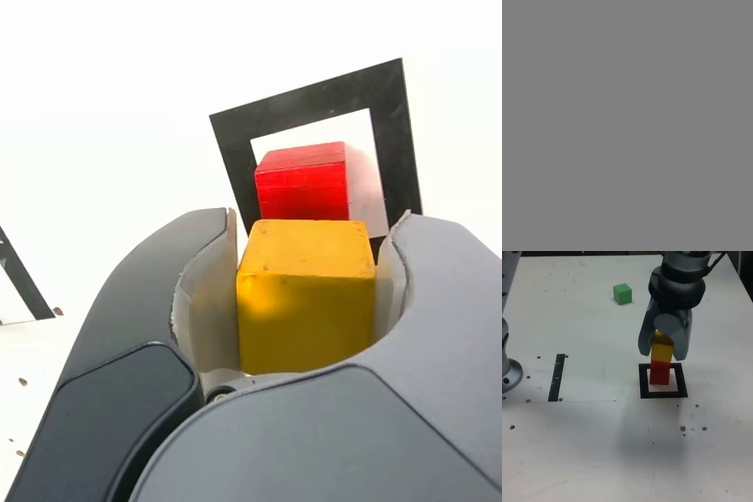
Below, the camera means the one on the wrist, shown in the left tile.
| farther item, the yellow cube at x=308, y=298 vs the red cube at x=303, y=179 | The red cube. |
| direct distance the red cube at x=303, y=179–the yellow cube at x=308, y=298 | 83 mm. |
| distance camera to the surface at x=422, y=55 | 186 mm. |
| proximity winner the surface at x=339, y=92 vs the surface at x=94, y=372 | The surface at x=94, y=372. |
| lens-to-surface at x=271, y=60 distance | 198 mm. |
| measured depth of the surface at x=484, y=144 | 199 mm. |
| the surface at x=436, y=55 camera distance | 186 mm. |
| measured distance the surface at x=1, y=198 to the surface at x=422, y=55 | 262 mm. |
